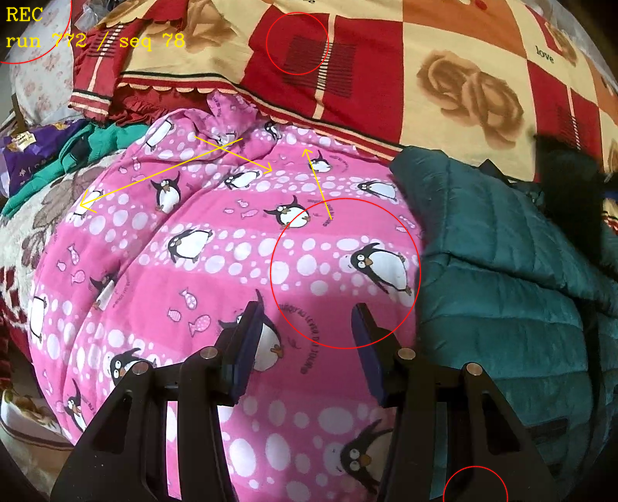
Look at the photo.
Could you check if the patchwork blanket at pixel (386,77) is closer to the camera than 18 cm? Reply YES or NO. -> NO
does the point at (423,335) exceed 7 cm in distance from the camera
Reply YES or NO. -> YES
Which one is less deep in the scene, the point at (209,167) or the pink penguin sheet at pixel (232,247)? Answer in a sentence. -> Between the point at (209,167) and the pink penguin sheet at pixel (232,247), the lens is nearest to the pink penguin sheet at pixel (232,247).
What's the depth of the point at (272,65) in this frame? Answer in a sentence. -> From where the picture was taken, the point at (272,65) is about 28.8 cm away.
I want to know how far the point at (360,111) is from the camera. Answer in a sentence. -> Looking through the camera, the point at (360,111) is about 31.8 cm away.
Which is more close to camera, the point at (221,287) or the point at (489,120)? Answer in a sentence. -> Between the point at (221,287) and the point at (489,120), the lens is nearest to the point at (221,287).
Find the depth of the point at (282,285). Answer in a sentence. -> The camera is separated from the point at (282,285) by 18.1 cm.
